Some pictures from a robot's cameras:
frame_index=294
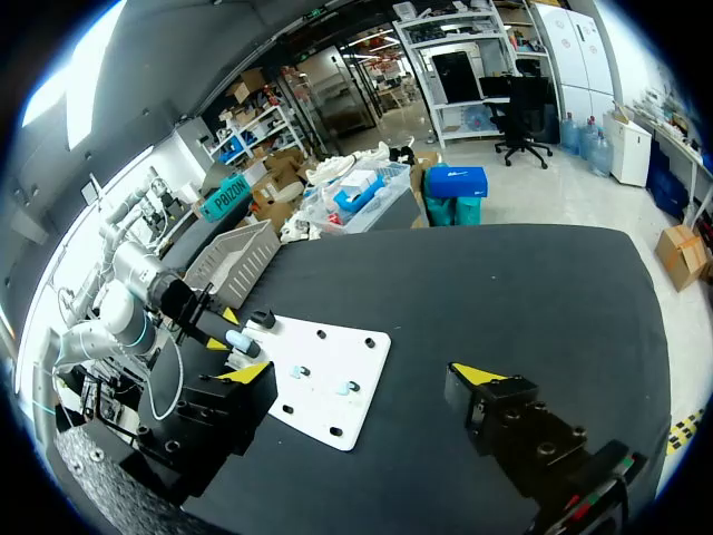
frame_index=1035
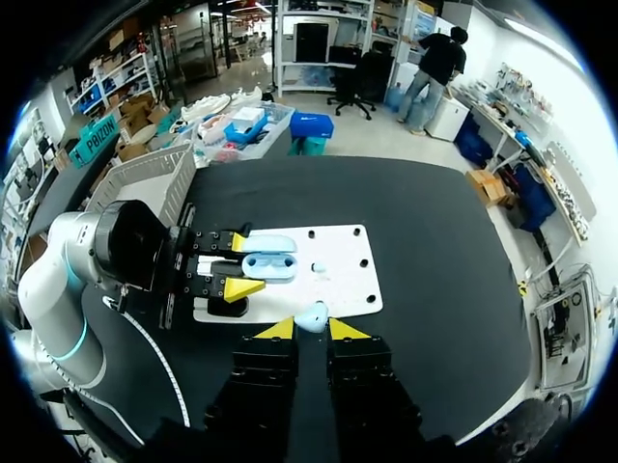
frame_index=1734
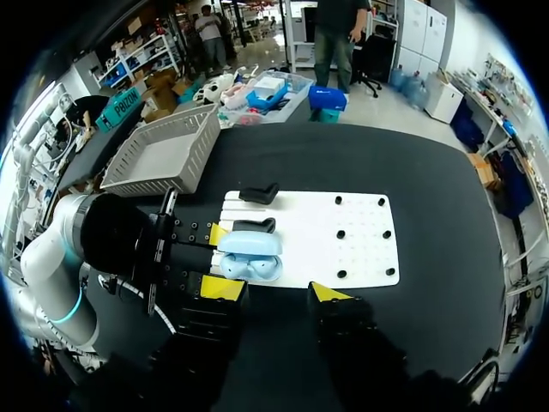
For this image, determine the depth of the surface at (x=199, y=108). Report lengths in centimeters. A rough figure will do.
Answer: About 39 cm.
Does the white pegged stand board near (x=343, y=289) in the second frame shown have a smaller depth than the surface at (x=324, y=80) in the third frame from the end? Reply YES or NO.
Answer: YES.
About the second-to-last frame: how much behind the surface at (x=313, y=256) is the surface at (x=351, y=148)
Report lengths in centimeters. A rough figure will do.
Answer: About 145 cm.
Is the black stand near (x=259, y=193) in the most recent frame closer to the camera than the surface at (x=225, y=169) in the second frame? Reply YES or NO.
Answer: YES.
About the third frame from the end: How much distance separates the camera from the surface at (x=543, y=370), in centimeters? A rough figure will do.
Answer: About 19 cm.
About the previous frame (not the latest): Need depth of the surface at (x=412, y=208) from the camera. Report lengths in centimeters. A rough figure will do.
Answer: About 41 cm.
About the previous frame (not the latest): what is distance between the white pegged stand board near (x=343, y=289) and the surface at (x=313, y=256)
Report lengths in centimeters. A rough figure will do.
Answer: About 7 cm.
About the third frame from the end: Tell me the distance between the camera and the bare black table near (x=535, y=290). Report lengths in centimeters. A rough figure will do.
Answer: About 25 cm.
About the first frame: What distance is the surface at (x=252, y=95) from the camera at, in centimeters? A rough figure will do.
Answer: About 251 cm.
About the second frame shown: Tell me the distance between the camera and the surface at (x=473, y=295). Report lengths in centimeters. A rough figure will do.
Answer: About 31 cm.
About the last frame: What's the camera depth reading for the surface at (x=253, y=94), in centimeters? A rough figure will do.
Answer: About 64 cm.
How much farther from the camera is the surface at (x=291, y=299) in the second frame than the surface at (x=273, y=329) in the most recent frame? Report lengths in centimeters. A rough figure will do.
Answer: 7 cm.
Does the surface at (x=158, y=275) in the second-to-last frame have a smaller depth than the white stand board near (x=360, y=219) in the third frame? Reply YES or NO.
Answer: YES.
